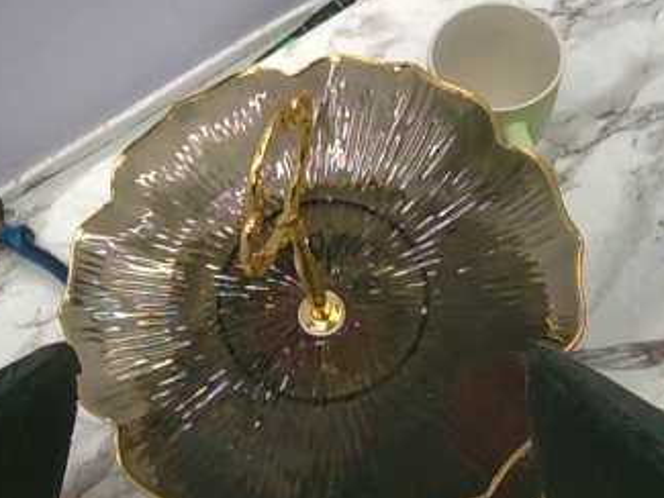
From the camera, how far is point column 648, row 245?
Roughly 526 mm

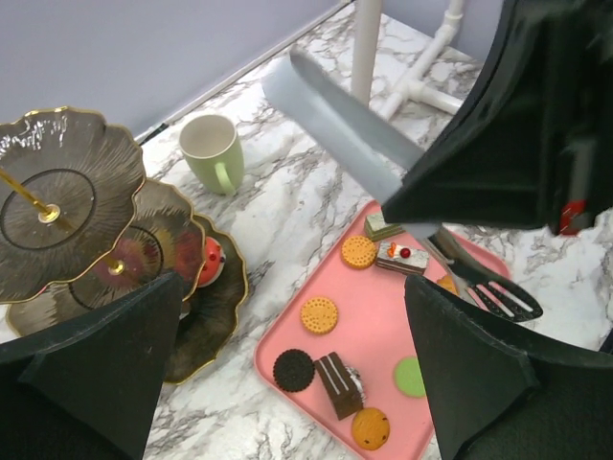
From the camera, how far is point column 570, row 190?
Roughly 160 mm

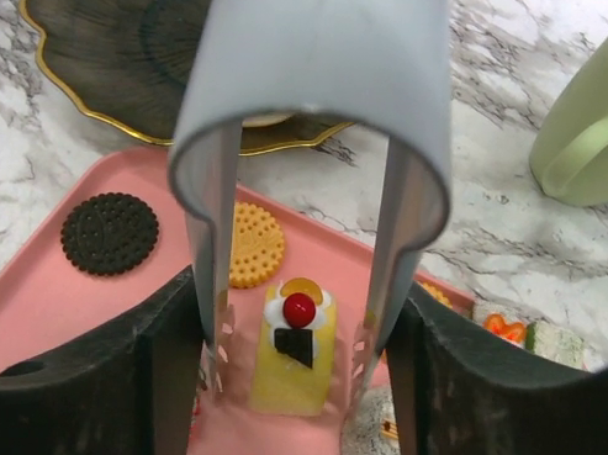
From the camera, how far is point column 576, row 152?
Roughly 241 mm

